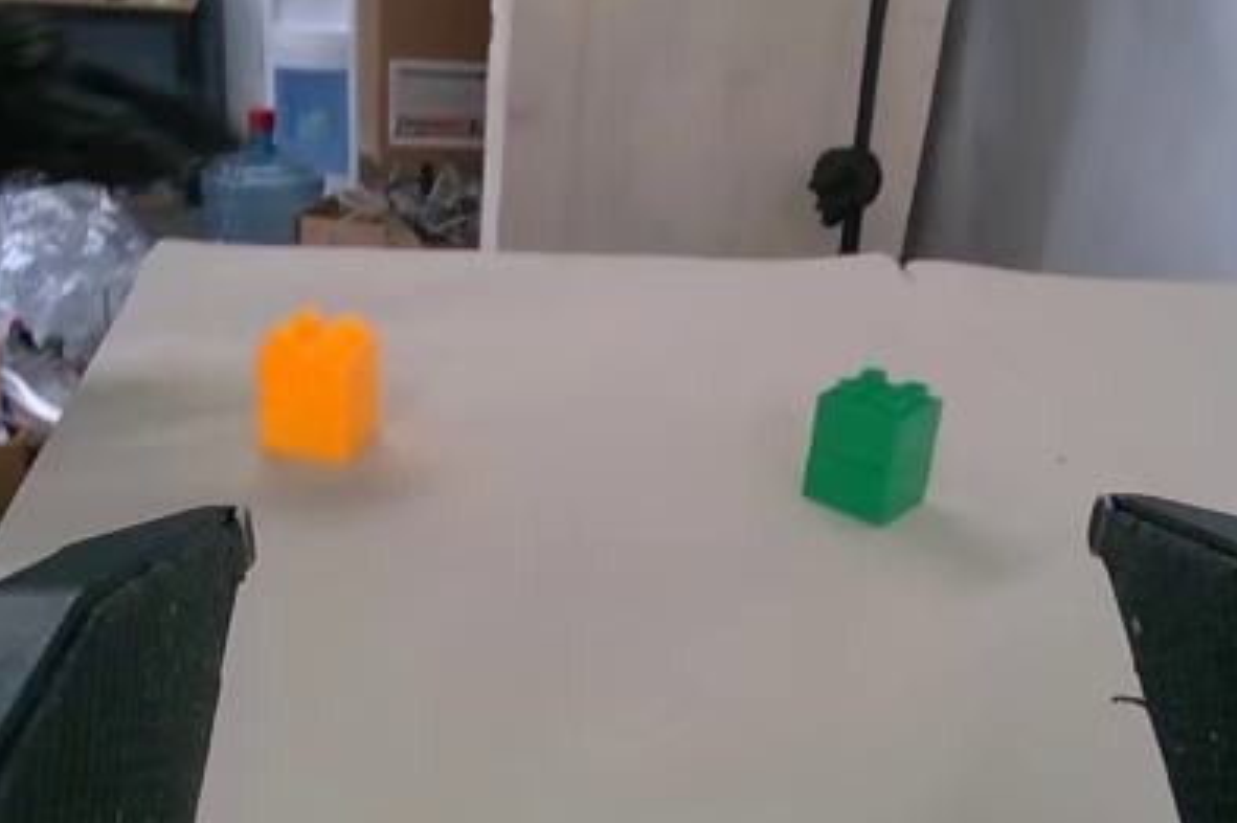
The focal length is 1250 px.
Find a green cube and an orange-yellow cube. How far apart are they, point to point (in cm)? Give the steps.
Green cube: at (874, 422), depth ≈ 40.0 cm
Orange-yellow cube: at (315, 369), depth ≈ 40.2 cm
Offset in the image plane ≈ 18.1 cm
Depth offset = 40.2 - 40.0 = 0.2 cm
Distance = sqrt(offset in the image plane^2 + depth offset^2) = sqrt(18.1^2 + 0.2^2) = 18.1 cm
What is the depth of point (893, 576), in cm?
37.4
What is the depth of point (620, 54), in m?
1.067
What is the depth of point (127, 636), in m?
0.077
